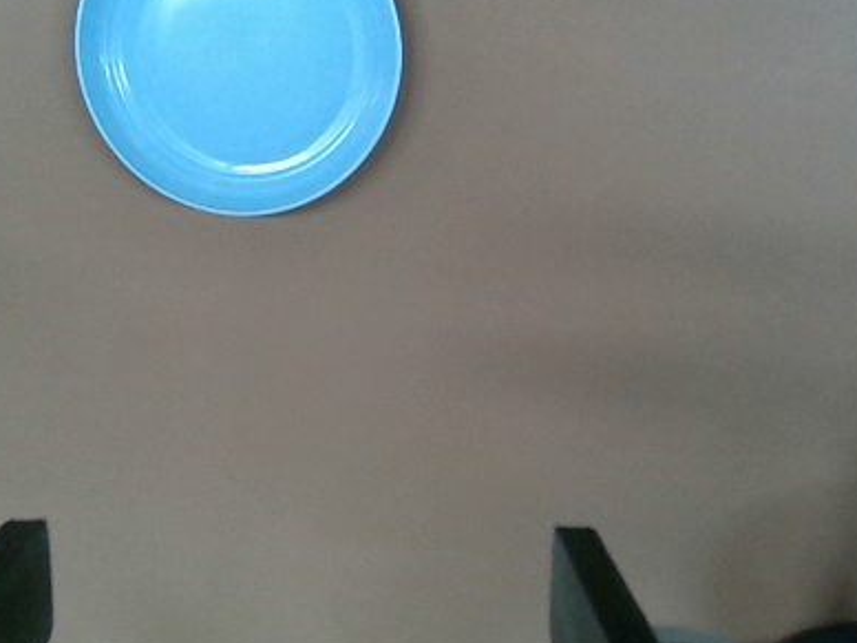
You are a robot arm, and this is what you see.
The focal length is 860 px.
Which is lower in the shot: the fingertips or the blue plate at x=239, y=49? The fingertips.
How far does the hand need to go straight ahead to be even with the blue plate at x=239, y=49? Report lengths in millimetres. 387 mm.
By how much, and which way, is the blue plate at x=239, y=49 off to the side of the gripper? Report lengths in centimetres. 6.4 cm left.
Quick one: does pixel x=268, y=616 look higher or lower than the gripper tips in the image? Lower.
